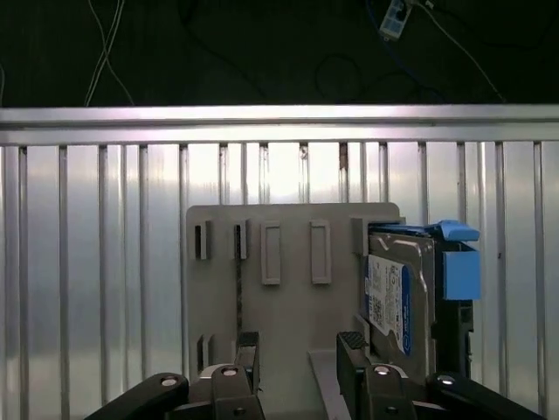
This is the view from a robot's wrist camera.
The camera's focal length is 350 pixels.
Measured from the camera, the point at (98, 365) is 33.8 centimetres away.
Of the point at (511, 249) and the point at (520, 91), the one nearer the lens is the point at (511, 249).
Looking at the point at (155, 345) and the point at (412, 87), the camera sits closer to the point at (155, 345).
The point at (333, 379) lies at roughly 27.1 centimetres from the camera.
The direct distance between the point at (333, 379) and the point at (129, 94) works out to 119.5 centimetres.
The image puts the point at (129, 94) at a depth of 118.3 centimetres.
